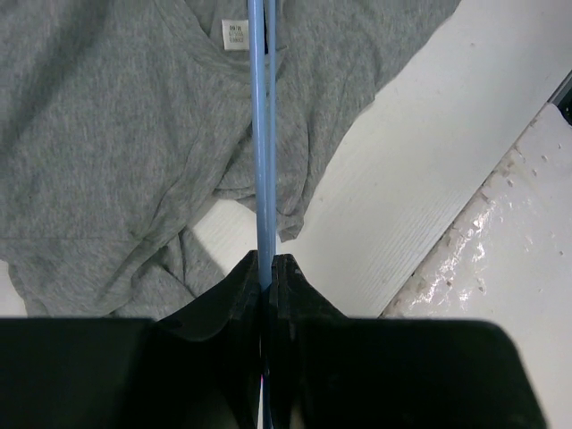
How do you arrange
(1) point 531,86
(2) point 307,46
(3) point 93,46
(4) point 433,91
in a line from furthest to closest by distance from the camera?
(1) point 531,86 → (4) point 433,91 → (2) point 307,46 → (3) point 93,46

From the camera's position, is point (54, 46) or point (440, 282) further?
point (440, 282)

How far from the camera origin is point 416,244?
30.1 cm

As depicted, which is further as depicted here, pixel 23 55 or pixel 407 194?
pixel 407 194

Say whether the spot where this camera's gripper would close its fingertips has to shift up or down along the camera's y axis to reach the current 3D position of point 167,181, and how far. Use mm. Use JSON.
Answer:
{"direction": "up", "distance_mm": 41}

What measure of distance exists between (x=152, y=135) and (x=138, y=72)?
0.042 m

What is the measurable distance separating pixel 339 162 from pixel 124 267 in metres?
0.172

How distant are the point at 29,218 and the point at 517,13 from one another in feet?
1.357

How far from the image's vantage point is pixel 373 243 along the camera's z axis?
0.951 feet

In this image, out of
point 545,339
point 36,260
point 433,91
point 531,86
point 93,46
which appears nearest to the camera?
point 36,260

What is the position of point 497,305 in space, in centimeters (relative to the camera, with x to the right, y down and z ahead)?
(20.3, 8.1, 32.7)

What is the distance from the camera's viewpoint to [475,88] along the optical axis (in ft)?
1.002

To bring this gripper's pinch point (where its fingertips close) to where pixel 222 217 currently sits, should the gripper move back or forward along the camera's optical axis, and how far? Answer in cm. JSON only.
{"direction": "forward", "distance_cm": 10.7}

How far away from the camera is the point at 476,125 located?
1.012 feet

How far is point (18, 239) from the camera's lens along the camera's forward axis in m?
0.185

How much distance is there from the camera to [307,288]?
0.326 feet

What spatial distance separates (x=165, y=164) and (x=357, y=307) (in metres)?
0.187

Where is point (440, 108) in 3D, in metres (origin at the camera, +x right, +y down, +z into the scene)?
(0.135, -0.095, 0.297)

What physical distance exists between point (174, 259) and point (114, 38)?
146mm

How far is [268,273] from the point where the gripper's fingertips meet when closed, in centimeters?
3.9

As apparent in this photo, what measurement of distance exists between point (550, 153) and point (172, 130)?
345 millimetres

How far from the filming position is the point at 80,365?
0.031 m

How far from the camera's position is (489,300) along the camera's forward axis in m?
0.324

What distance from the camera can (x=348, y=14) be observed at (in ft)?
0.855

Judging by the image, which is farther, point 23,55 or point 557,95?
point 557,95

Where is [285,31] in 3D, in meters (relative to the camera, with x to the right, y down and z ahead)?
(0.002, -0.131, 0.241)

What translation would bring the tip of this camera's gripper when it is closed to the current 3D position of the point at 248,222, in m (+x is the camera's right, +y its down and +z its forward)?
(-0.020, -0.015, 0.112)
